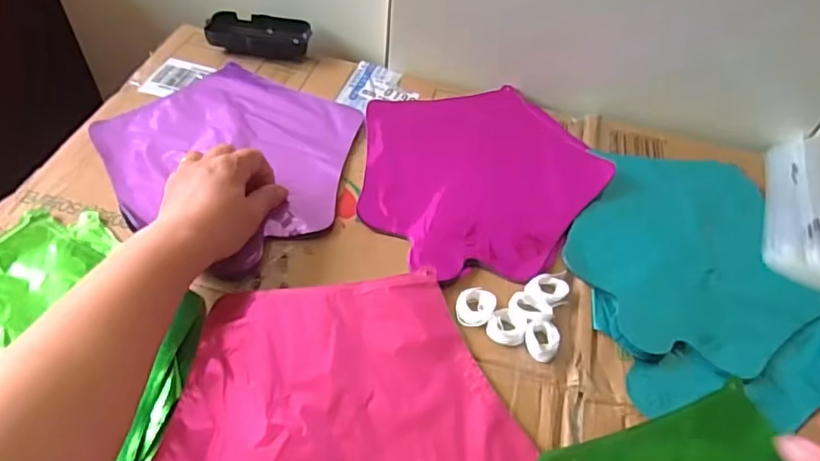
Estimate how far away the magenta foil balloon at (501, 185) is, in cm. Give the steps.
Opposite edges: (364, 170), (615, 170)
Physical size ≈ 23.4 cm
Apparent size = 615 - 364 = 251 px
Focal length ≈ 560 px
Depth = focal length * physical size / apparent size = 560 * 23.4 / 251 = 52.2 cm
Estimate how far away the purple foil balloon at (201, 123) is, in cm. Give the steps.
Opposite edges: (125, 219), (363, 114)
Physical size ≈ 24.1 cm
Apparent size = sqrt((363 - 125)^2 + (219 - 114)^2) = 260 px
Depth = focal length * physical size / apparent size = 560 * 24.1 / 260 = 51.9 cm
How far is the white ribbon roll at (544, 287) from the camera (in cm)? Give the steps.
Opposite edges: (523, 289), (570, 289)
Physical size ≈ 3.7 cm
Apparent size = 570 - 523 = 47 px
Depth = focal length * physical size / apparent size = 560 * 3.7 / 47 = 44.1 cm
